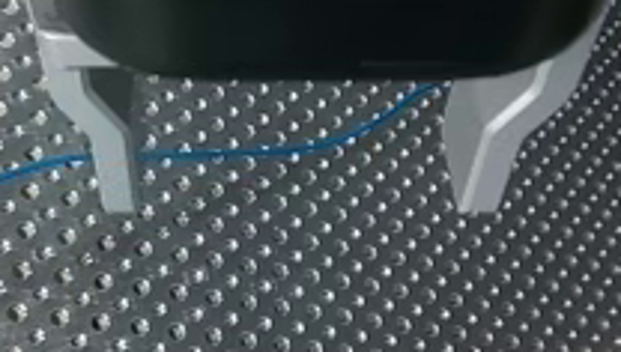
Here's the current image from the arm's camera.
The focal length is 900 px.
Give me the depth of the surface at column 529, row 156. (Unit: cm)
About 63.0 cm.
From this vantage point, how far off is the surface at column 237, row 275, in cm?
Around 47.5 cm.
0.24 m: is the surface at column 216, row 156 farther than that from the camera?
yes
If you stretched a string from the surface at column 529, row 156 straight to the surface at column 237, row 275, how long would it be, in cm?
Somewhere around 25.1 cm.
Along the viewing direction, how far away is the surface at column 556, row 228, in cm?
About 62.0 cm.
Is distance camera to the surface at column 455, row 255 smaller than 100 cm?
yes
